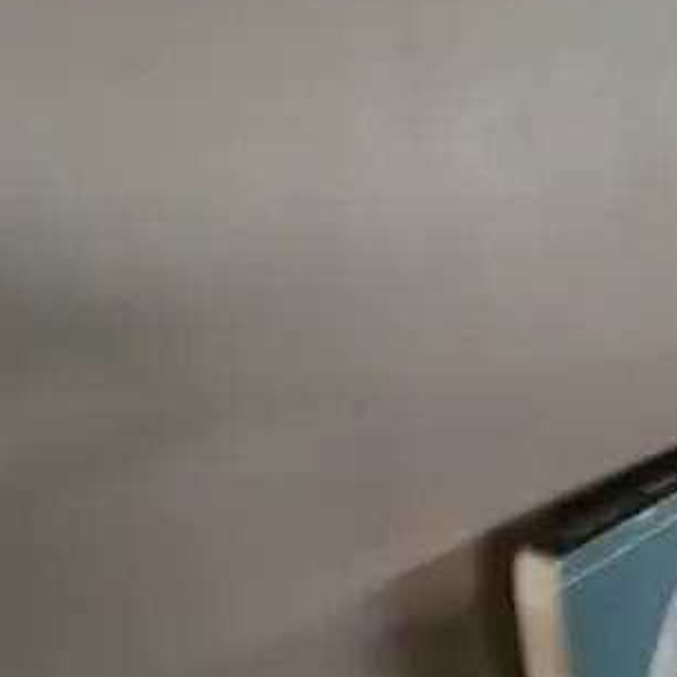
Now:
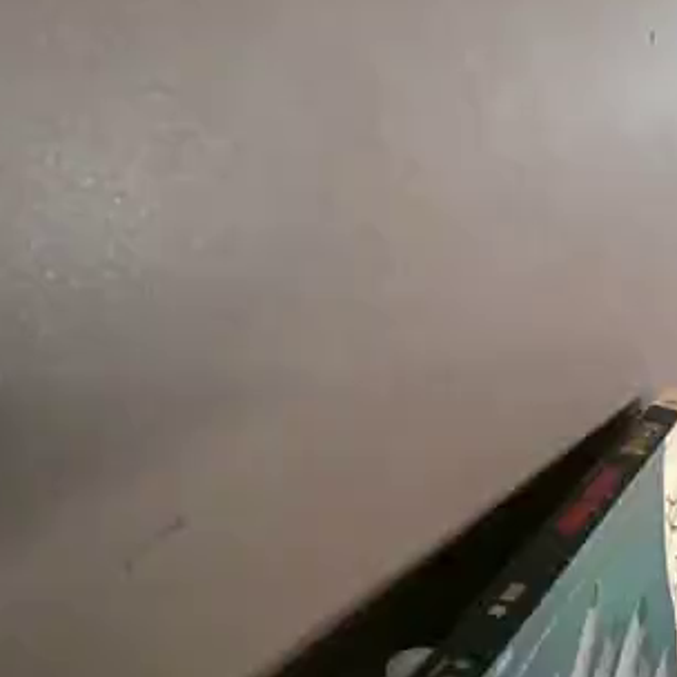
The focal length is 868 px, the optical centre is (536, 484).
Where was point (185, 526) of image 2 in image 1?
[526, 429]
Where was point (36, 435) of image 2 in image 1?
[464, 370]
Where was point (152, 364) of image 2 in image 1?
[520, 336]
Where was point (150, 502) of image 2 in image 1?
[511, 413]
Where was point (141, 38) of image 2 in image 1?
[533, 152]
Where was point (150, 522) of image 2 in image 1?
[510, 424]
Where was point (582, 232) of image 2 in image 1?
out of view
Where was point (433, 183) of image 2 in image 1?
out of view
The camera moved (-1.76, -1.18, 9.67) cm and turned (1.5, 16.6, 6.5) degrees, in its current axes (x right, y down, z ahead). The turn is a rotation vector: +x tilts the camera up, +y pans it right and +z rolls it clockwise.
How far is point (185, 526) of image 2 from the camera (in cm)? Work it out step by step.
Match in image 1: (526, 429)
Lens distortion: small
With the camera's turn undone = (526, 429) rotated by (-1.5, -16.6, -6.5) degrees = (262, 466)
Disparity in x = 262 − 185 = 77 px
Pixels from centre = 262 − 536 = -274 px
Depth = (focal length × move right − pixels from centre × move ahead) / disparity = (868 × (-1.76) − (-274) × 9.67) / 77 = (-1527.68 − (-2649.58)) / 77 = 1121.9 / 77 = 14.6 cm
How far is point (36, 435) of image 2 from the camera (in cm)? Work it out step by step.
Match in image 1: (464, 370)
Lens distortion: small
With the camera's turn undone = (464, 370) rotated by (-1.5, -16.6, -6.5) degrees = (186, 410)
Disparity in x = 186 − 36 = 150 px
Pixels from centre = 186 − 536 = -350 px
Depth = (focal length × move right − pixels from centre × move ahead) / disparity = (868 × (-1.76) − (-350) × 9.67) / 150 = (-1527.68 − (-3384.5)) / 150 = 1856.82 / 150 = 12.4 cm
